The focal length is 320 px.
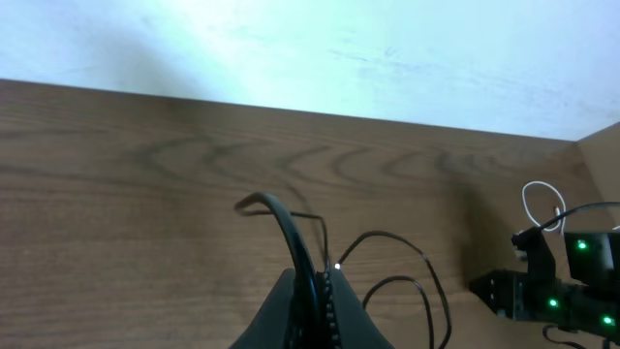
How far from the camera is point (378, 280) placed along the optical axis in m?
0.481

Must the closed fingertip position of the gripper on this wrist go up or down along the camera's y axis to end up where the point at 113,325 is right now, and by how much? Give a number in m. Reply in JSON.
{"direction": "down", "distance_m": 0.129}

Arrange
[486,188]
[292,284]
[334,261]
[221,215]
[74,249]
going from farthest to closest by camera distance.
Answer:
[486,188]
[334,261]
[221,215]
[74,249]
[292,284]

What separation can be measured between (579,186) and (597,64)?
15.36 inches

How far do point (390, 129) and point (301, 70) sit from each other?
24.4cm

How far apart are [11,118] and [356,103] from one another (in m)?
0.478

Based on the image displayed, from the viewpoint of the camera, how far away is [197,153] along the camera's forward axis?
44.8cm

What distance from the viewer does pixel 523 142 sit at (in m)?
0.786

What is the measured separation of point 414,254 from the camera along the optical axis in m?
0.525

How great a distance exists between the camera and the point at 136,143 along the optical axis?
421 millimetres

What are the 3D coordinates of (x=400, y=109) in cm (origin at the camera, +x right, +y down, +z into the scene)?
(16.7, -12.4, 59.4)

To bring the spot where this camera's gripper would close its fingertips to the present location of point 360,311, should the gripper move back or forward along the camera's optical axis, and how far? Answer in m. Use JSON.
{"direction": "back", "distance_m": 0.028}

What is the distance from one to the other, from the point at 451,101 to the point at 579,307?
0.376 metres

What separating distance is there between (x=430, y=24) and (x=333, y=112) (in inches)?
8.56

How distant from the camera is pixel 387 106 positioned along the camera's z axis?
0.577 m

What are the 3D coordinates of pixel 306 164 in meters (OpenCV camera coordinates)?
(-0.009, -0.017, 0.512)

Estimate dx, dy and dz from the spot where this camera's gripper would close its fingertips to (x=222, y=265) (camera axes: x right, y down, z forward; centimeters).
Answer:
(-11.5, 8.2, 30.8)

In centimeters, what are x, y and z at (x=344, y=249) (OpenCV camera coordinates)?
(4.9, 11.4, 47.9)

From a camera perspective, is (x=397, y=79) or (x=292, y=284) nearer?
(x=292, y=284)

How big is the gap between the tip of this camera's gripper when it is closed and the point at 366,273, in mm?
408

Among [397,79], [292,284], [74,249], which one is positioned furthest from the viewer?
[397,79]

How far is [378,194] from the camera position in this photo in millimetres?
545

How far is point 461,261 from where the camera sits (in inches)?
22.00

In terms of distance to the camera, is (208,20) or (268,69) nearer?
(208,20)

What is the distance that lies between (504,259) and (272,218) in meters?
0.463

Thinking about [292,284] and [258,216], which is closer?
[292,284]

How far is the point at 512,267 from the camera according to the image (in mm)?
604
